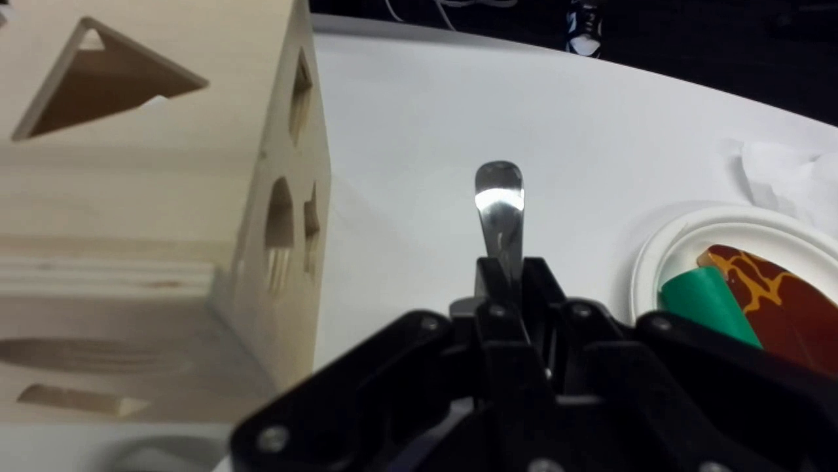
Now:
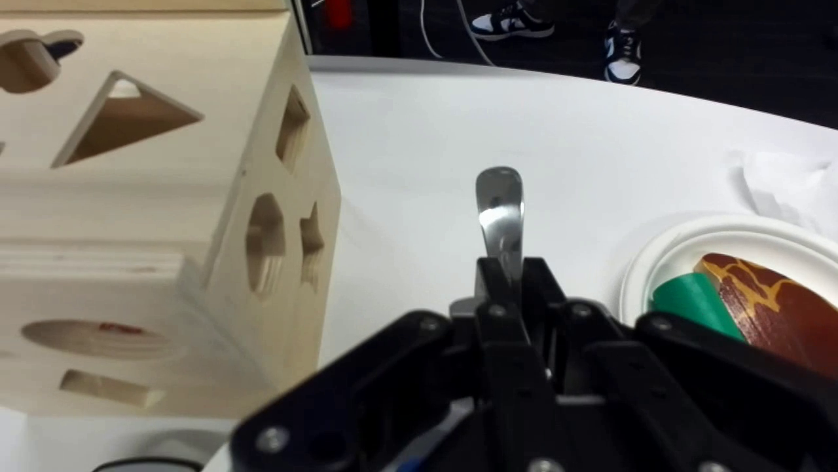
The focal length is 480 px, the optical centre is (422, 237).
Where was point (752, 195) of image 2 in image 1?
[750, 185]
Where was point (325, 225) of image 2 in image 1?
[321, 206]
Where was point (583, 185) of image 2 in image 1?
[585, 169]
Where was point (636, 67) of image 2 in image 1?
[597, 44]
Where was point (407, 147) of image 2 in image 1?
[401, 121]
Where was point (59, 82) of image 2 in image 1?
[13, 26]
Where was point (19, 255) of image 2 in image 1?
out of view
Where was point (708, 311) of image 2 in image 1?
[719, 304]
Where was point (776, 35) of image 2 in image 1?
[726, 20]
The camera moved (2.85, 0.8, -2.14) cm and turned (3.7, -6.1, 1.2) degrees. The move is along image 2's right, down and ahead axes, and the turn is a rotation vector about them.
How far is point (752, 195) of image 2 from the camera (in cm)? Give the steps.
Same point in image 1: (750, 185)
Lens distortion: small
Without the rotation = (750, 185) rotated by (-3.7, 6.1, -1.2) degrees = (828, 205)
Disparity in x = 828 − 752 = 76 px
Pixels from centre = 828 − 422 = 406 px
Depth = (focal length × move right − pixels from centre × move ahead) / disparity = (480 × 2.85 − 406 × (-2.14)) / 76 = (1368 − (-868.84)) / 76 = 2236.84 / 76 = 29.4 cm
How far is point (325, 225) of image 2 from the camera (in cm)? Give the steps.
Same point in image 1: (321, 206)
Lens distortion: small
Without the rotation = (321, 206) rotated by (-3.7, 6.1, -1.2) degrees = (373, 239)
Disparity in x = 373 − 325 = 48 px
Pixels from centre = 373 − 422 = -49 px
Depth = (focal length × move right − pixels from centre × move ahead) / disparity = (480 × 2.85 − (-49) × (-2.14)) / 48 = (1368 − 104.86) / 48 = 1263.14 / 48 = 26.3 cm
